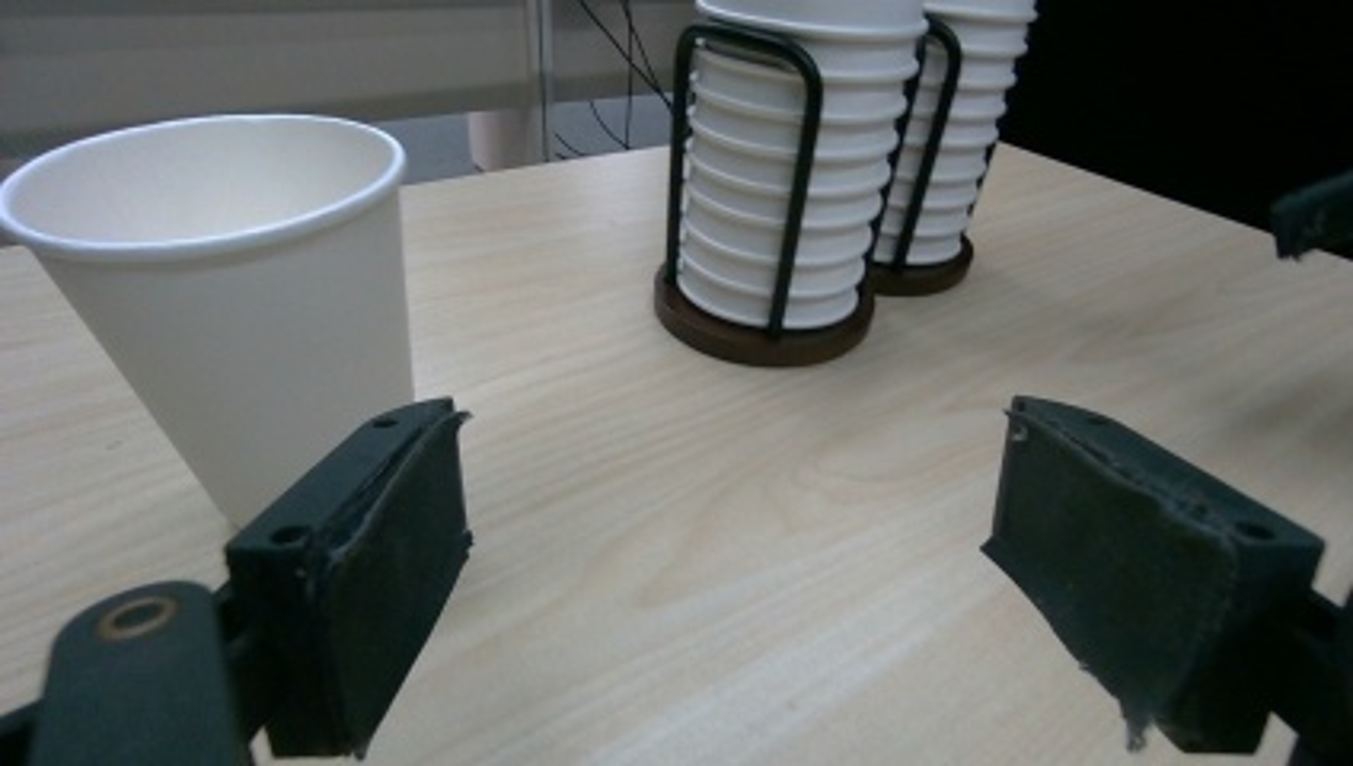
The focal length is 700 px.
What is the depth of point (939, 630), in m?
0.203
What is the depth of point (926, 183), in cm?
33.0
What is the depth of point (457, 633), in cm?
19.2
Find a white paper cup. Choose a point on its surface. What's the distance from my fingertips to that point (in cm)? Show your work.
Where the fingertips would meet: at (735, 429), depth ≈ 11.4 cm
White paper cup: at (221, 346), depth ≈ 15.8 cm
Forward = object depth - fingertip depth = 15.8 - 11.4 = 4.4 cm
Right of the fingertips ≈ -11.4 cm
Down from the fingertips ≈ -1.6 cm
Total distance = √(forward² + right² + down²) = √(4.4² + (-11.4)² + (-1.6)²) = 12.3 cm
